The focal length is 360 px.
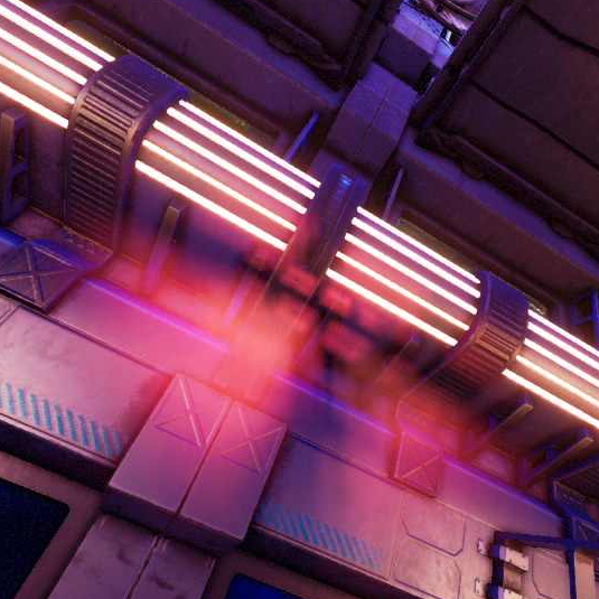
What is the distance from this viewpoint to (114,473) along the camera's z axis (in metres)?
2.14

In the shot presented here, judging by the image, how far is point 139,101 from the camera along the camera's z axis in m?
2.42

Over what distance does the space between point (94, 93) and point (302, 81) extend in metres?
3.23

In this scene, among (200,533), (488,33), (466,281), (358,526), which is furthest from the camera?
(488,33)

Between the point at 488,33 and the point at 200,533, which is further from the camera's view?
the point at 488,33

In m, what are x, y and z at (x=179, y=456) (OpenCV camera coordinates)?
(-0.75, 0.99, 2.28)

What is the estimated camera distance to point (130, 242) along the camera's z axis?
2.97 metres

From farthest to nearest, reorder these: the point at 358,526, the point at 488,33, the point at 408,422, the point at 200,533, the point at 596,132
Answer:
the point at 596,132
the point at 488,33
the point at 408,422
the point at 358,526
the point at 200,533

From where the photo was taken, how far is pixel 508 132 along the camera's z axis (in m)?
4.95

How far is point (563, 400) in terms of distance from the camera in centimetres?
290

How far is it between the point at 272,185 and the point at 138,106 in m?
0.97

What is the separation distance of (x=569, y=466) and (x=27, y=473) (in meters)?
4.58

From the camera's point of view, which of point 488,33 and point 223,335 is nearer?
point 223,335

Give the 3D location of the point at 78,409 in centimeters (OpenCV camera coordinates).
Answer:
(-139, 70, 234)

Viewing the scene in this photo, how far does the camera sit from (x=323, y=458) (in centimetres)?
269

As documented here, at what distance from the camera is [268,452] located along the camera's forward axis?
245 cm

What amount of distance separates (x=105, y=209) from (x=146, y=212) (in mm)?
275

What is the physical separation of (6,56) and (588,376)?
4.82 m

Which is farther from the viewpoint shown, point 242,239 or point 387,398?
point 387,398

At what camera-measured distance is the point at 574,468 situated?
10.7 feet

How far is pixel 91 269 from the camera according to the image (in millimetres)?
2766

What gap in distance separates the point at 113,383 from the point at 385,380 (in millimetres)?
2023

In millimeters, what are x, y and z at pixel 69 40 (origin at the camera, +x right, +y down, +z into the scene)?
(-1559, -1763, 2581)
